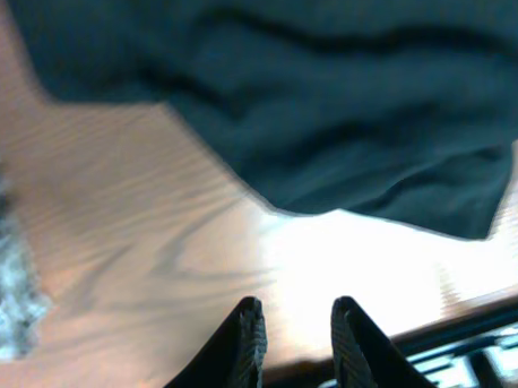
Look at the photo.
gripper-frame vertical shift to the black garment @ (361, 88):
up: 2.3 centimeters
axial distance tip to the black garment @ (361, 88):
17.4 centimeters
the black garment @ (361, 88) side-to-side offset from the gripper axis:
right: 4.2 centimeters
